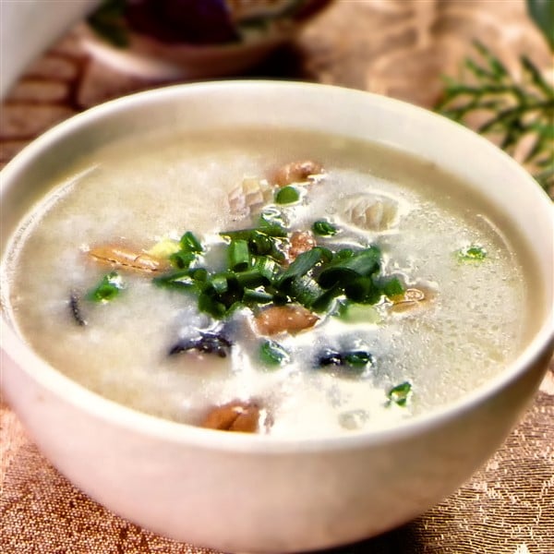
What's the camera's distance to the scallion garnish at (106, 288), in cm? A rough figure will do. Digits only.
29
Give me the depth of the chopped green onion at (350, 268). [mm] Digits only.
285
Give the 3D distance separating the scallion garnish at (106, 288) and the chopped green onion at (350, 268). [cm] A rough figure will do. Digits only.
5
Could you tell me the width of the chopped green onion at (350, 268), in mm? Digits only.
5
